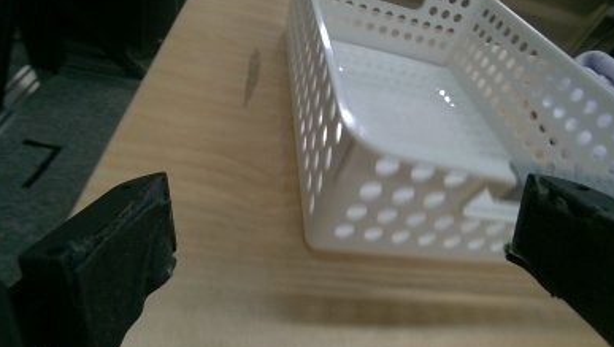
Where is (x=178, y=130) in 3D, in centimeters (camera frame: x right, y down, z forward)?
(-7.9, -2.6, 21.3)

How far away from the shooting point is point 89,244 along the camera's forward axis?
5.8 centimetres

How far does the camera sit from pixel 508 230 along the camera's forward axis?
16.6cm

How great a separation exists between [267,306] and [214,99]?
0.154 metres

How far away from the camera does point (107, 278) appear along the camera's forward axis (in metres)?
0.062

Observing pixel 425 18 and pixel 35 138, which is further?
pixel 35 138

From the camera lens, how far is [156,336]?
0.131 m

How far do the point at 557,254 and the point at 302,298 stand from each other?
10.8 centimetres

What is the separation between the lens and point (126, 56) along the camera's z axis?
1232 millimetres

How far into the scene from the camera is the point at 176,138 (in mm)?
208

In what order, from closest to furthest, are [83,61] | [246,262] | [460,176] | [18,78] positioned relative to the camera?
[460,176], [246,262], [18,78], [83,61]

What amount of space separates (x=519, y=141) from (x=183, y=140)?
269 mm

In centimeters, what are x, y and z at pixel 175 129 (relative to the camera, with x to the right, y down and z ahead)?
(-8.1, -2.7, 21.3)

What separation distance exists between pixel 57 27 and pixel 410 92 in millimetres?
1339

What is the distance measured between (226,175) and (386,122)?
0.144 meters

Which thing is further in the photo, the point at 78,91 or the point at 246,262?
the point at 78,91

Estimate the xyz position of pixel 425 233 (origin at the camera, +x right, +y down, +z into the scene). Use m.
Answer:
(0.058, 0.029, 0.167)

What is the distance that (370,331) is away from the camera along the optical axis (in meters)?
0.155

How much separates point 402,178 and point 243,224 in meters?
0.086

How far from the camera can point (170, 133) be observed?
209mm

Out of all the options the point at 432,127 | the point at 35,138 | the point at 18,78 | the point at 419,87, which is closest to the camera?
the point at 432,127

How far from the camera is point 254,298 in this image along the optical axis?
0.151 meters

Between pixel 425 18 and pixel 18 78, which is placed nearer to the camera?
pixel 425 18
